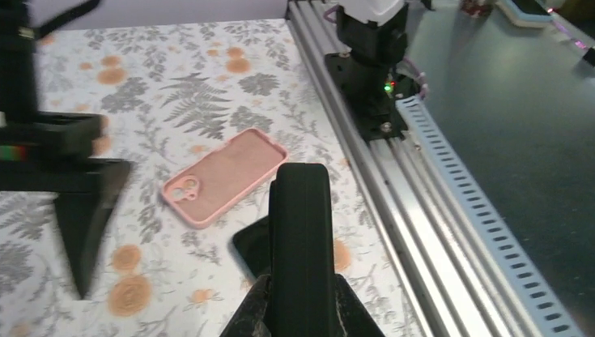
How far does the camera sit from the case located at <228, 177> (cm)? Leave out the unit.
42.6

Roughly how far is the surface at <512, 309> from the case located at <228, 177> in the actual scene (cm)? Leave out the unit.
33.5

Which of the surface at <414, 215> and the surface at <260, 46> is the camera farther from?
surface at <260, 46>

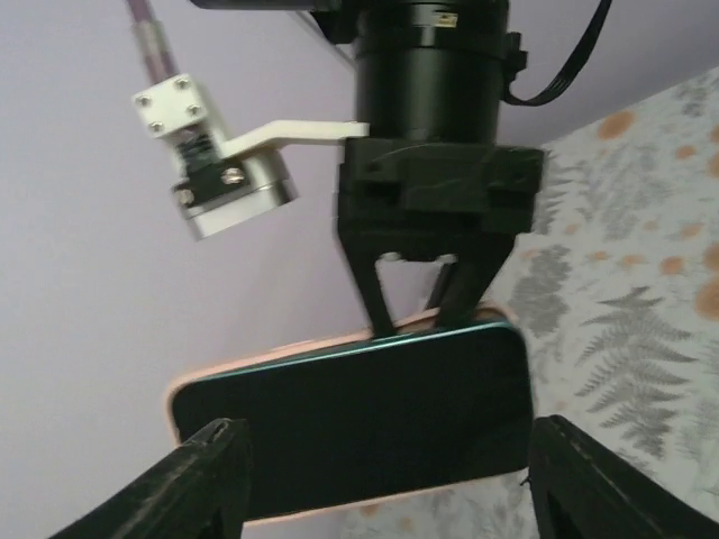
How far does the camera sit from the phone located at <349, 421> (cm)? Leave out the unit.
19.8

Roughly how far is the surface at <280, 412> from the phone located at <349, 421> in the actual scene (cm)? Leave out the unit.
2.8

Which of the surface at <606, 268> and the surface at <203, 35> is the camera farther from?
surface at <203, 35>

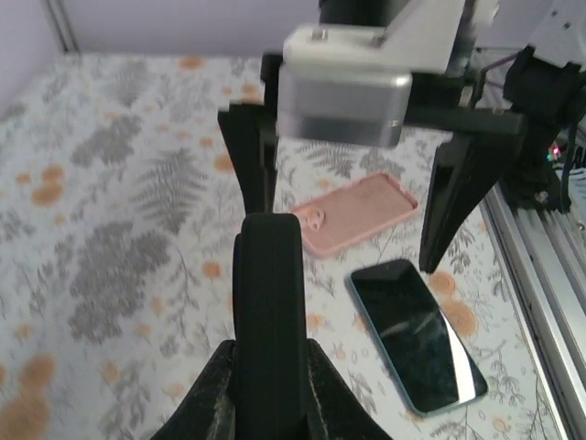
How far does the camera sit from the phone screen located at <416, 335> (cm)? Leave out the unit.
37.8

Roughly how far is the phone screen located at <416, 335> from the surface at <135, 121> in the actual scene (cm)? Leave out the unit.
49.0

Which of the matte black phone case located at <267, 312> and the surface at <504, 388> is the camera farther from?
surface at <504, 388>

